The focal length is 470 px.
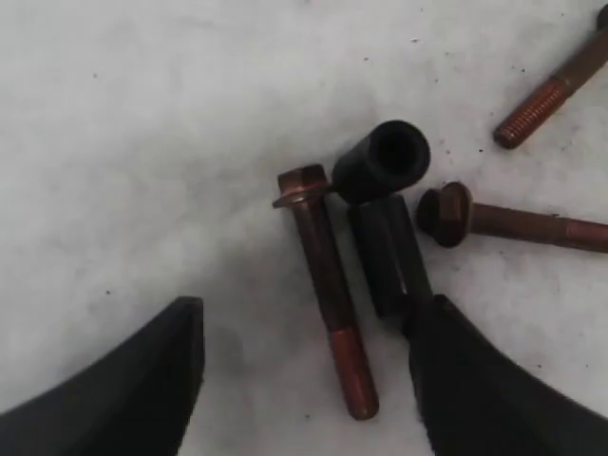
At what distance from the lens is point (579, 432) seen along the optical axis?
0.215 ft

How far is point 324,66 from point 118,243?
0.083 metres

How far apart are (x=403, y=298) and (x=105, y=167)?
0.091 meters

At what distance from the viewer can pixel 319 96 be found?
14.9 centimetres

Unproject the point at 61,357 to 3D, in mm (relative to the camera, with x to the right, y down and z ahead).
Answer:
(-64, 39, 124)

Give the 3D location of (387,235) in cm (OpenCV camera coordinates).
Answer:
(2.3, 0.8, 13.1)

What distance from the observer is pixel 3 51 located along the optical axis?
132 millimetres

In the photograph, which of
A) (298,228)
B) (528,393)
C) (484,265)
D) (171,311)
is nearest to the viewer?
(528,393)

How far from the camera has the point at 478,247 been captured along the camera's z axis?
0.153 meters

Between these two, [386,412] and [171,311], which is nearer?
[171,311]

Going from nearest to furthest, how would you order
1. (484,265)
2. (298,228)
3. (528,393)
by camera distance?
(528,393)
(298,228)
(484,265)

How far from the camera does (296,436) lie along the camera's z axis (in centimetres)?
13.3

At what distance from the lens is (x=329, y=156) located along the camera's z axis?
147 millimetres

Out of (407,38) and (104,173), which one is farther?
(407,38)

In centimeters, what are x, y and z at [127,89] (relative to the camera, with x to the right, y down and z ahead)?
(-5.2, -3.4, 13.8)

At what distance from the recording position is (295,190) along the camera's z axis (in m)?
0.129

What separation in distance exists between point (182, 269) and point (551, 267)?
119 mm

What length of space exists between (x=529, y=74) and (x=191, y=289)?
0.135 metres

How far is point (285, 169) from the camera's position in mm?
144

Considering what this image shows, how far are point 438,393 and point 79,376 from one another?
0.070 meters

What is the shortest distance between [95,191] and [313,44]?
0.264ft

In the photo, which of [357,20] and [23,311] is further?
[357,20]

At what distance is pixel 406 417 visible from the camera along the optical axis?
0.140 m
